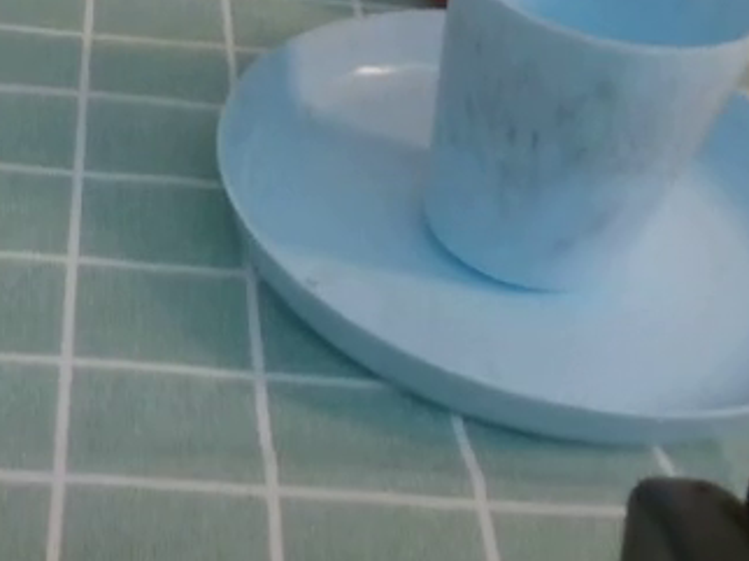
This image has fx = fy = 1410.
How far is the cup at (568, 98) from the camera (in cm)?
35.1
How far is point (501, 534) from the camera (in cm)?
32.2
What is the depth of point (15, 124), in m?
0.43
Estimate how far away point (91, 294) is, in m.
0.37
